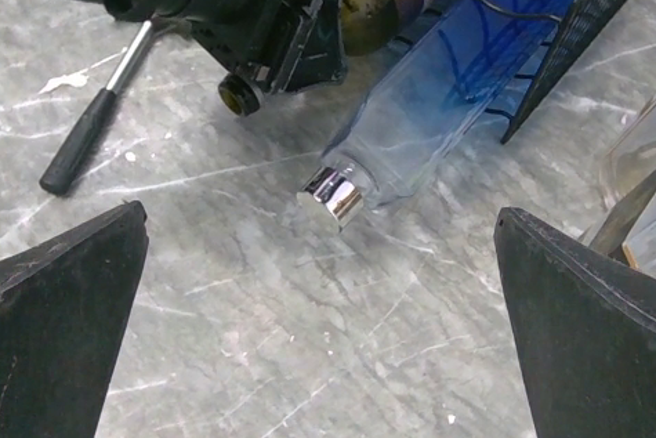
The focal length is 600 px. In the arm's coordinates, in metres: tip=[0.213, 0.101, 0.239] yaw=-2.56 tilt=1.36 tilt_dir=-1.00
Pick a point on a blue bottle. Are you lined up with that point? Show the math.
Blue bottle: at (421, 107)
Going straight down, the gripper lands at: (317, 361)
Offset right in the picture ≈ 0.060 m
Offset up in the picture ≈ 0.134 m
Picture right, in the arm's axes = (cos(yaw), sin(yaw)) = (cos(-2.56), sin(-2.56)) = (-0.836, -0.549)
Picture up, in the arm's axes = (-sin(yaw), cos(yaw)) = (0.549, -0.836)
Move = offset right · picture right + offset up · picture up = 0.060 · (-0.836, -0.549) + 0.134 · (0.549, -0.836) = (0.023, -0.145) m
Goal = tip + move = (0.213, 0.101) + (0.023, -0.145) = (0.236, -0.044) m
Length of the move = √(0.023² + (-0.145)²) = 0.147 m
Lined up (within 0.02 m)? 0.147 ≥ 0.02, so no
